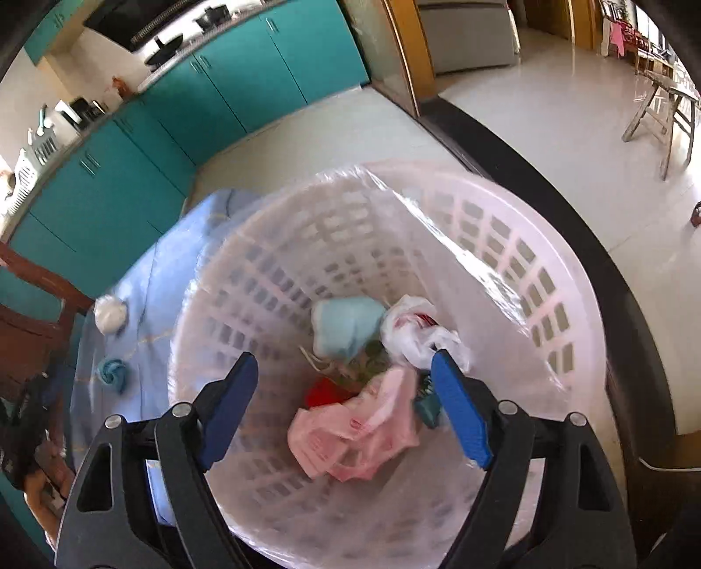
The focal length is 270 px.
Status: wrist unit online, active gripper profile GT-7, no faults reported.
<question>Quick one: depth of the surface at (242, 467) (inches)?</question>
<answer>6.3</answer>
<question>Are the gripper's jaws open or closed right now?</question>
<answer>The gripper is open, with a wide gap between its two blue-padded fingers.</answer>
<question>What depth does the camera see the lined white basket at (548, 280) at (inches)?</question>
<answer>4.9</answer>
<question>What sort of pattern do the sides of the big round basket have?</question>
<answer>Its sides have a lattice of small, roughly rectangular holes.</answer>
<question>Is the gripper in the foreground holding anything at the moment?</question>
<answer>No, nothing is between its fingers.</answer>
<question>what depth is the surface at (352, 194) at
(Unit: inches)</question>
<answer>7.9</answer>
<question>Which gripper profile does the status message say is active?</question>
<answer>GT-7</answer>
